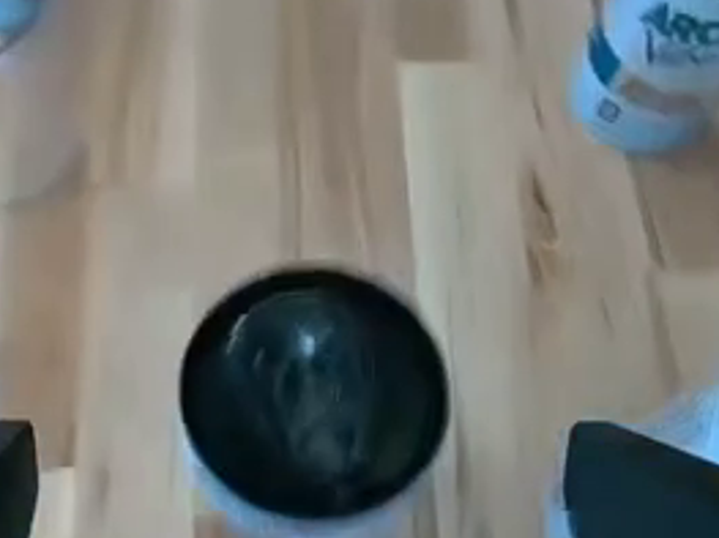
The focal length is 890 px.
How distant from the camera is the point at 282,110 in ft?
1.239

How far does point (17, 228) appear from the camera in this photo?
0.347 meters

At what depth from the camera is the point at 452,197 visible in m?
0.367

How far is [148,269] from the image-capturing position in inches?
13.58

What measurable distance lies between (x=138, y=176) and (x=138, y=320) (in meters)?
0.064

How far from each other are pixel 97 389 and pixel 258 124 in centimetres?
13.0

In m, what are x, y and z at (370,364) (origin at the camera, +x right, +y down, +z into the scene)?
(0.001, 0.019, 0.174)

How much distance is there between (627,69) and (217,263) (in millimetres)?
169

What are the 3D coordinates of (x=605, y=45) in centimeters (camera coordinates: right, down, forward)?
(9.0, -8.3, 35.1)

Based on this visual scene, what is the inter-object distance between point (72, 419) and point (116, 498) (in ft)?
0.114

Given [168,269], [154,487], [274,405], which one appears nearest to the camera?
[274,405]

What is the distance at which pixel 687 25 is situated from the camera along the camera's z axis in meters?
0.314

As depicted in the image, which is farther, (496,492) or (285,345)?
(496,492)

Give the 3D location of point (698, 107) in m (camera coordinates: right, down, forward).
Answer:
(0.123, -0.059, 0.350)

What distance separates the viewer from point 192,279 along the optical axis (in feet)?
1.132

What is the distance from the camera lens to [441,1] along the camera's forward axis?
15.91 inches

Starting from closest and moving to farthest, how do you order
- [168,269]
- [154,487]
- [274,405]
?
[274,405], [154,487], [168,269]

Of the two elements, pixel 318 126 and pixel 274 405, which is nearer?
pixel 274 405

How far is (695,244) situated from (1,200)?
0.912 feet

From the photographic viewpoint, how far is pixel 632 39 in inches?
13.18

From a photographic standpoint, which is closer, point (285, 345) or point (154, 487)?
point (285, 345)

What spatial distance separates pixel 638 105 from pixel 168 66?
0.626 feet

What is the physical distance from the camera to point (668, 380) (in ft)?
1.132
